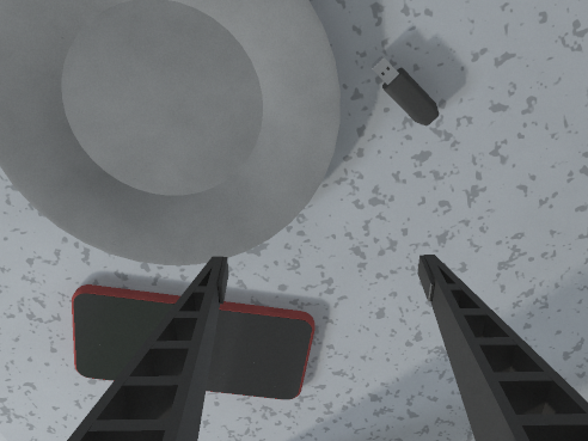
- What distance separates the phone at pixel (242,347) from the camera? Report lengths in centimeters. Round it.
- Roughly 34 centimeters from the viewpoint.
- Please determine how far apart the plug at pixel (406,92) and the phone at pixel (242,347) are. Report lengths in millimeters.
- Roughly 196 millimeters in a straight line.
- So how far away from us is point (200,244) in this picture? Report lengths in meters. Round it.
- Maybe 0.30 meters.
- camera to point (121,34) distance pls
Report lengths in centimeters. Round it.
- Roughly 25 centimeters.
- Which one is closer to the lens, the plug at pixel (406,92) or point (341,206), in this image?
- That's the plug at pixel (406,92).
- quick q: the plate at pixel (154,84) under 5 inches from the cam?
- No
